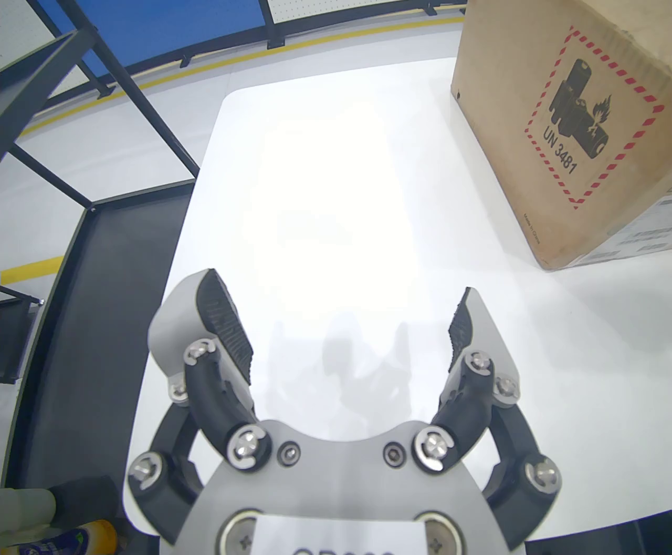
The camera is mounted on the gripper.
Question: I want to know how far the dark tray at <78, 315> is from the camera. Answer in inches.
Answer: About 20.6 inches

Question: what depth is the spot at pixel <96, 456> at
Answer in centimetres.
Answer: About 38.7 centimetres

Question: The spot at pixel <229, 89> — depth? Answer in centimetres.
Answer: About 154.5 centimetres

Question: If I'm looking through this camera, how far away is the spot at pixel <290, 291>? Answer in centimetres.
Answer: About 25.2 centimetres

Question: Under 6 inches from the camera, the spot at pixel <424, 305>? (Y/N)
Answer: N

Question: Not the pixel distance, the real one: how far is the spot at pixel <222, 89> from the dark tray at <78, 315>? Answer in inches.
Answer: About 65.8 inches

